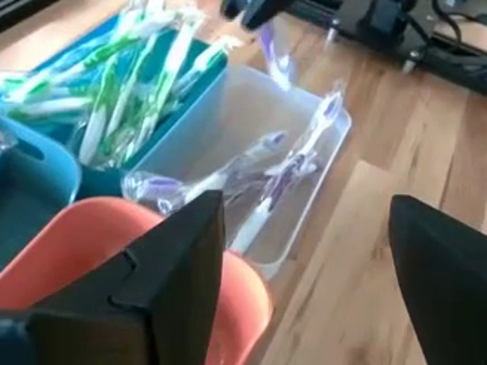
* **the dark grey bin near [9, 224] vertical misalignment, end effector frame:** down: 13.1 cm
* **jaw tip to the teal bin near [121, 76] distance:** 36.2 cm
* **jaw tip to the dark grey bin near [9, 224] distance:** 33.2 cm
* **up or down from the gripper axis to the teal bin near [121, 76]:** down
